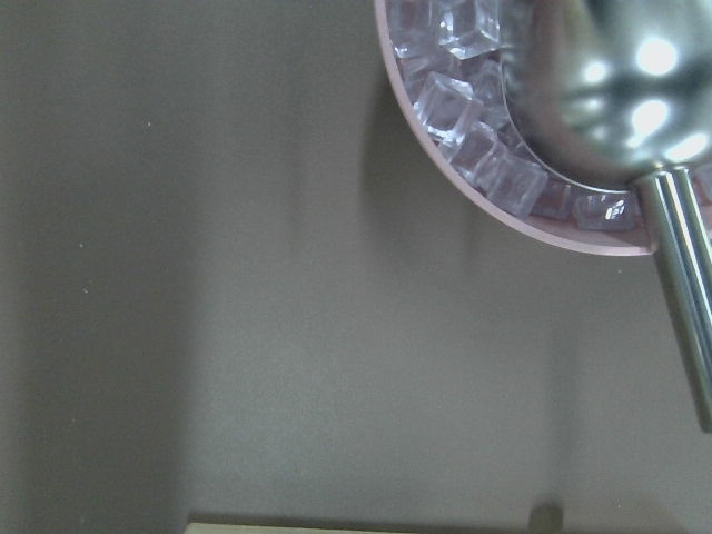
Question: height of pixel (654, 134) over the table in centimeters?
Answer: 10.9 centimeters.

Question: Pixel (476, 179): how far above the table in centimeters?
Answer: 7.2 centimeters.

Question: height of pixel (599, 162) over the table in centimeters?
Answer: 9.6 centimeters.

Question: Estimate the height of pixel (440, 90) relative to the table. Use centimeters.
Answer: 6.5 centimeters.

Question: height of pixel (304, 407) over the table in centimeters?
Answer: 0.0 centimeters.

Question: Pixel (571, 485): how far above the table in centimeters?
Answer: 0.0 centimeters.

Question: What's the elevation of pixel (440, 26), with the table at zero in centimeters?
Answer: 5.8 centimeters.

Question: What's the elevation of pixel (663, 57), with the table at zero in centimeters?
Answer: 11.1 centimeters.

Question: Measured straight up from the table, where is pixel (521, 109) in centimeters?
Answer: 7.6 centimeters.

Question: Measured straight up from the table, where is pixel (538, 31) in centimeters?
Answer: 8.1 centimeters.

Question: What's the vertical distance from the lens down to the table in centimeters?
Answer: 29.0 centimeters.

